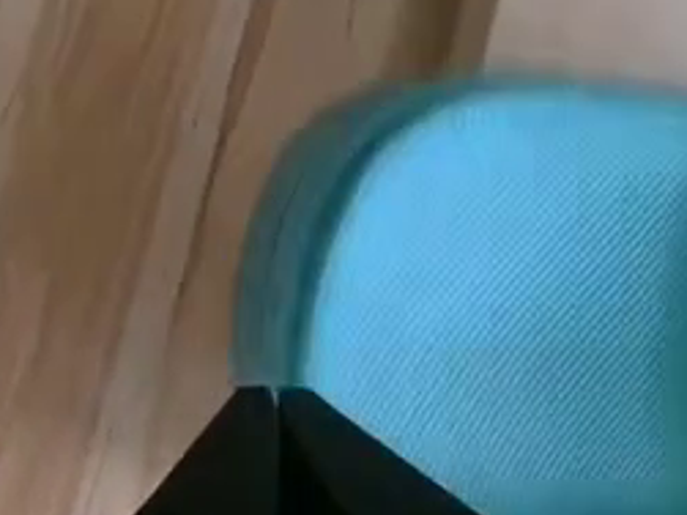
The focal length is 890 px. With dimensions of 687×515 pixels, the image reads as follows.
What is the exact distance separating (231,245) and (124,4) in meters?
0.06

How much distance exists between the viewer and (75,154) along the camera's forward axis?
0.19 m

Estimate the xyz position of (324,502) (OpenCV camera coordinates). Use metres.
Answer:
(-0.002, 0.021, 0.079)

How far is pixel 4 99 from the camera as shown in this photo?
17.7 cm

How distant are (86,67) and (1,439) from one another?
84 mm

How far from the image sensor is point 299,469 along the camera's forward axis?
3.36 inches

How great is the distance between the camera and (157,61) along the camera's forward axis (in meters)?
0.19

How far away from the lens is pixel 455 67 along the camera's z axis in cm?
22.6

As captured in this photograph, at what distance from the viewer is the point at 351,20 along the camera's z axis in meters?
0.21

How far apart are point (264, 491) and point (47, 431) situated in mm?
132

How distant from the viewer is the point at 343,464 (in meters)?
0.08

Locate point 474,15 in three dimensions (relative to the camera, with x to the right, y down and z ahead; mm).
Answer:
(31, -59, 227)

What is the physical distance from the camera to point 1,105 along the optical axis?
0.579ft

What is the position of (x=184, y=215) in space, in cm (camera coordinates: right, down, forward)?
(-3.6, -1.0, 20.0)

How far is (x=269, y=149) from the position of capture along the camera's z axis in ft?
0.68
